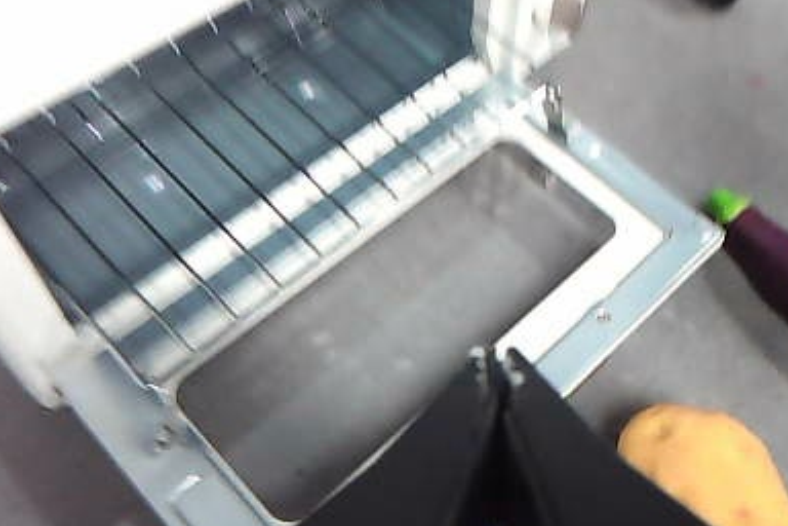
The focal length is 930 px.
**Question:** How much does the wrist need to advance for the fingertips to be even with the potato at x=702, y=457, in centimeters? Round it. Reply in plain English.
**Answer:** Ignoring sideways offset, the potato at x=702, y=457 is ahead of the fingertips along the gripper's axis by 24 cm.

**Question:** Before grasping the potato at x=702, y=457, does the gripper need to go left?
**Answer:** nope

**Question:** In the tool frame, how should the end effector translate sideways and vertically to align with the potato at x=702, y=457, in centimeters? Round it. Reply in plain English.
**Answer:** To center the potato at x=702, y=457 on the tool axis, the gripper moves 9 cm right and 18 cm down.

